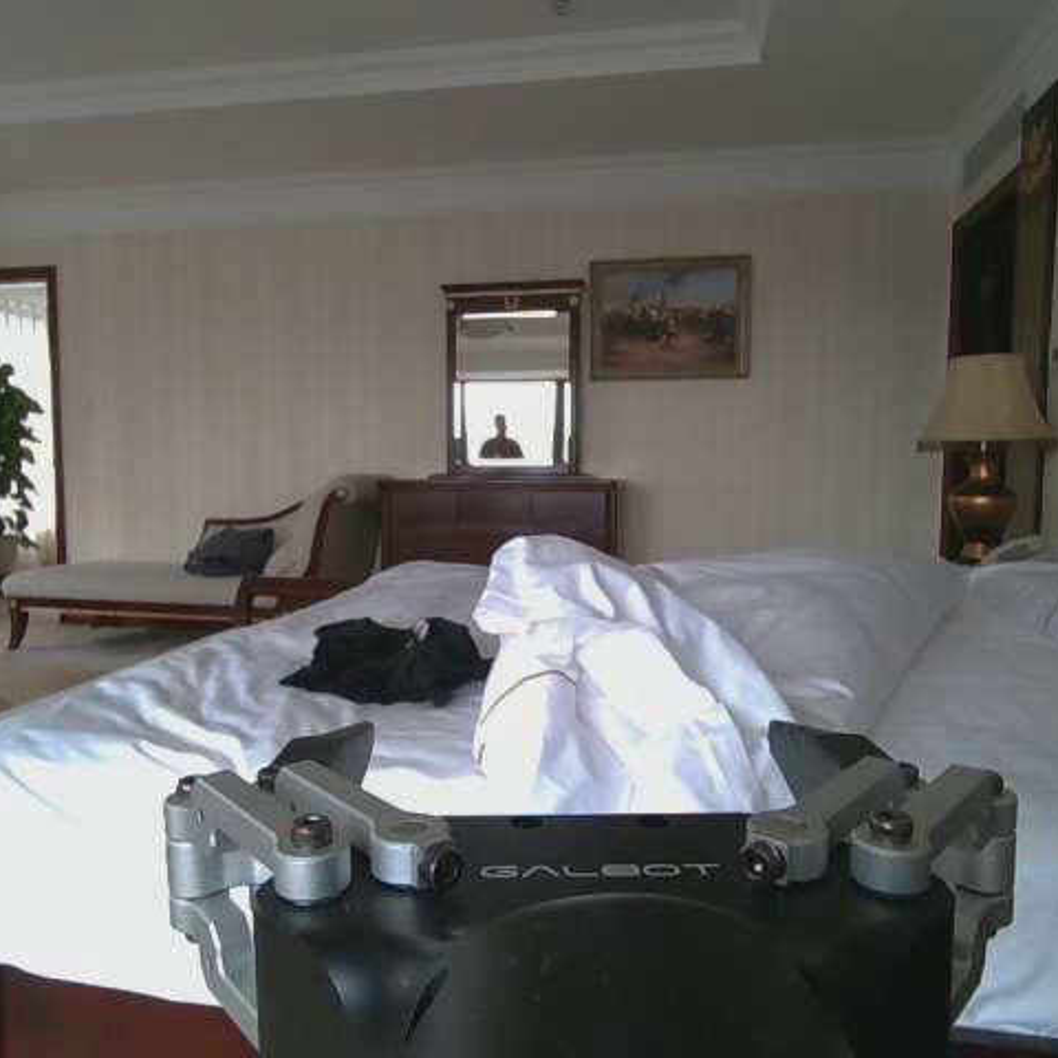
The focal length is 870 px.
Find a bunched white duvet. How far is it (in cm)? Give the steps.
Pixel: (600, 673)
Endpoints: (490, 675), (765, 675)
Size in pixels = 765 - 490 = 275 px
Actual size ≈ 29.7 cm
Depth = focal length · actual size / size in pixels = 870 · 29.7 / 275 = 94.0 cm
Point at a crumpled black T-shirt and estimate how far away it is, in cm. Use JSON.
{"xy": [386, 657], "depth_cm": 133.6}
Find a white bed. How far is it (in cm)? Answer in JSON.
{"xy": [62, 772], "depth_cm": 98.3}
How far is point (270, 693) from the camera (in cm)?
121.9
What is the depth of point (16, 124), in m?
3.920
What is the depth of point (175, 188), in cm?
481.5
